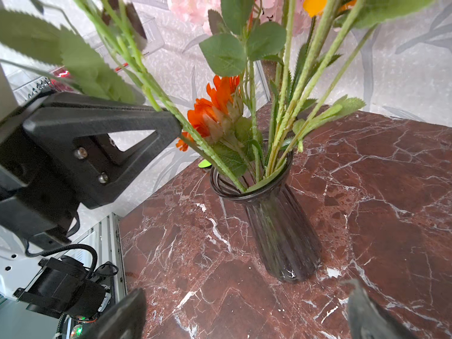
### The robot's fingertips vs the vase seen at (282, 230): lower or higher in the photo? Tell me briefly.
In the photo, the robot's fingertips appear lower than the vase seen at (282, 230).

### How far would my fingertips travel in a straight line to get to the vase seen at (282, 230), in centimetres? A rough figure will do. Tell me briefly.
About 16 centimetres from the vase seen at (282, 230).

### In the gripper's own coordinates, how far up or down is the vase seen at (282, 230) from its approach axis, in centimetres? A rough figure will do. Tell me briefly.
The gripper should go 8 centimetres down.

